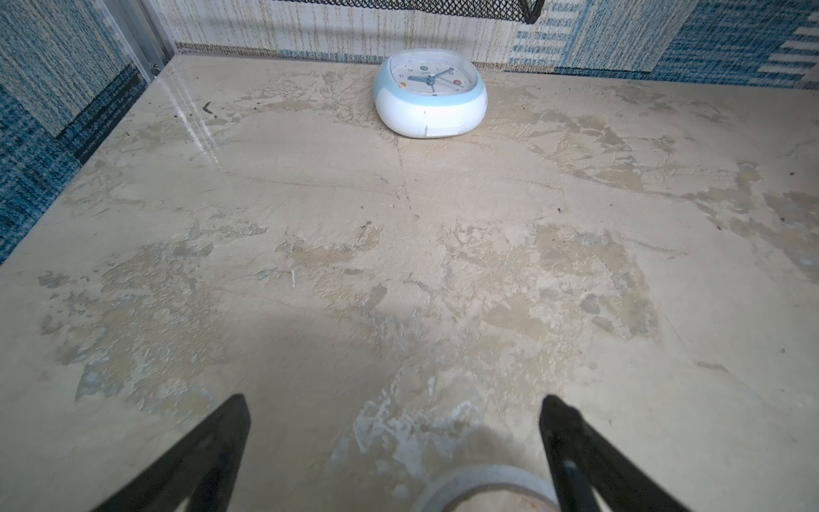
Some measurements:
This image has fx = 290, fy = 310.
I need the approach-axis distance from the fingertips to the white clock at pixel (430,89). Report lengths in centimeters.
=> 22.9 centimeters
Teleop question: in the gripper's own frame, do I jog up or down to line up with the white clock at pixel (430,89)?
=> up
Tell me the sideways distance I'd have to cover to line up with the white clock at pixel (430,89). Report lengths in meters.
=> 0.031 meters right
